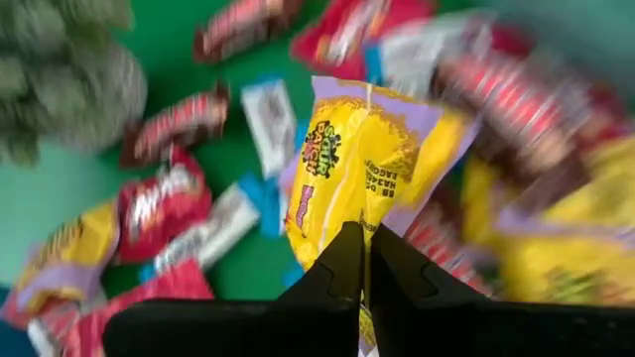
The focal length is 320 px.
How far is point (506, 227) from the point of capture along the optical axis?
14.7cm

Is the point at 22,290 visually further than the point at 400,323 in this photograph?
Yes

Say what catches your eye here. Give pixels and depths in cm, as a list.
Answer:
- yellow sweet [362,164]: 10.6 cm

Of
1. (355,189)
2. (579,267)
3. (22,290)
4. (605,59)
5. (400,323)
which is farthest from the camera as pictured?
(22,290)

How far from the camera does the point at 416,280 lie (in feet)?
0.21

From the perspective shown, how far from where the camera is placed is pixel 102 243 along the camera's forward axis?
0.661ft

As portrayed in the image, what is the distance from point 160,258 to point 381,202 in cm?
15.8

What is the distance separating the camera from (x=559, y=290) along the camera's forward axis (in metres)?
0.13

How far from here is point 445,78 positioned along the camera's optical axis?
16.4cm

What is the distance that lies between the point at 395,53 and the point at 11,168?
0.34 meters

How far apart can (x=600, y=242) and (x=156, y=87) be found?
0.31 meters

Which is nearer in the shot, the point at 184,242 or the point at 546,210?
the point at 546,210

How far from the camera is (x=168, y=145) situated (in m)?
0.22

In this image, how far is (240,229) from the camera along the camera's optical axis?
7.41 inches

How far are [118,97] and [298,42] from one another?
0.13m

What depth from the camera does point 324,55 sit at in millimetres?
221

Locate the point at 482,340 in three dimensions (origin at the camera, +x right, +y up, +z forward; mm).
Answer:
(18, -18, 36)

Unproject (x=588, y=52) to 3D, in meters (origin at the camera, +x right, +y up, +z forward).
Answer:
(0.130, 0.063, 0.153)
